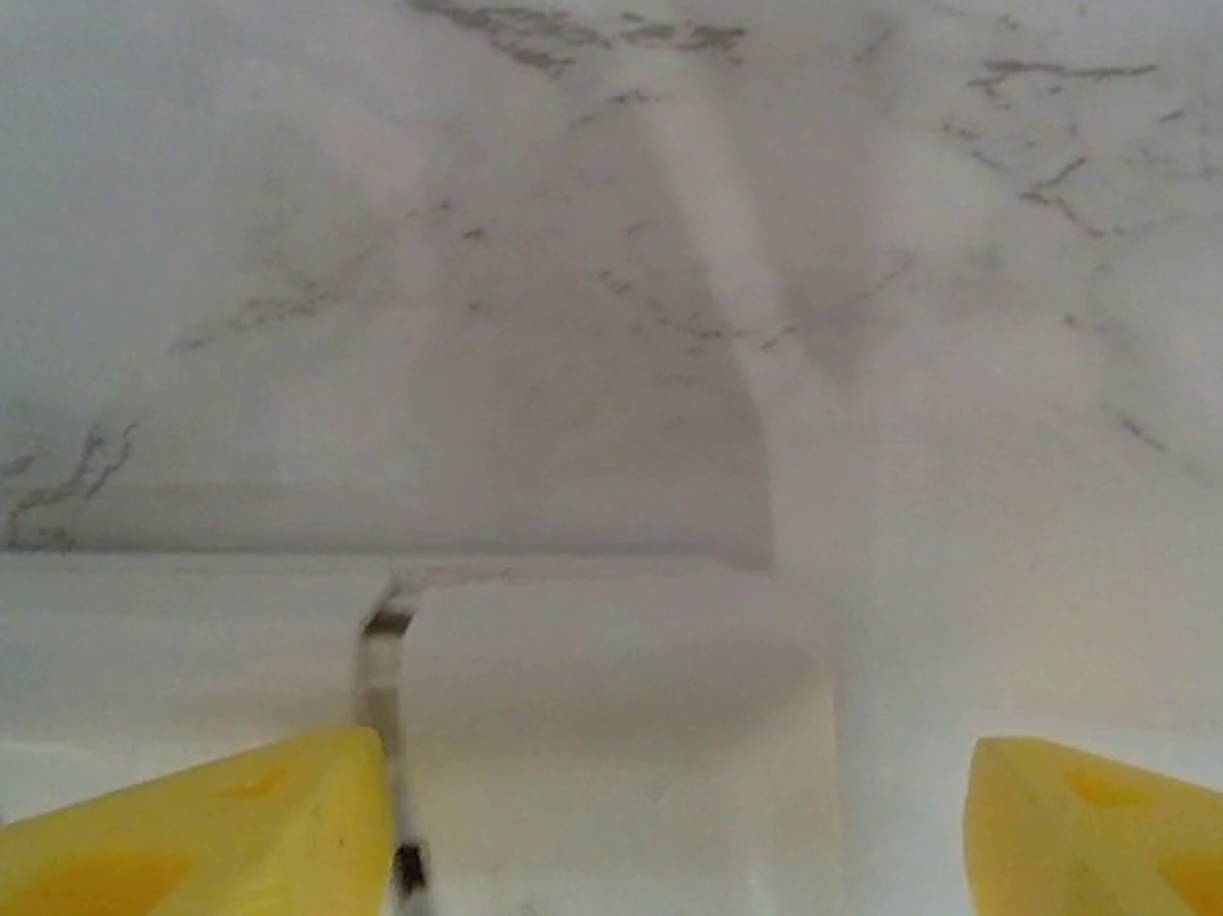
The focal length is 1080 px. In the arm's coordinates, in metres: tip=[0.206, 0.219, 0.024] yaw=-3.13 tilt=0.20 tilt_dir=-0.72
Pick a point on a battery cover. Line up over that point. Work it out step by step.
Battery cover: pixel (590, 722)
Where the gripper would land: (678, 787)
Offset right in the image ≈ -0.007 m
Offset up in the image ≈ 0.007 m
Image right, in the arm's axes = (cos(yaw), sin(yaw)) = (cos(-3.13), sin(-3.13)) = (-1.000, -0.012)
Image up, in the arm's axes = (-sin(yaw), cos(yaw)) = (0.012, -1.000)
Move = offset right × image right + offset up × image up = -0.007 × (-1.000, -0.012) + 0.007 × (0.012, -1.000) = (0.007, -0.007) m
Goal = tip + move = (0.206, 0.219) + (0.007, -0.007) = (0.213, 0.212) m
Distance to move = √(0.007² + (-0.007)²) = 0.010 m
Lined up to begin with (within 0.02 m)? 0.010 < 0.02, so yes
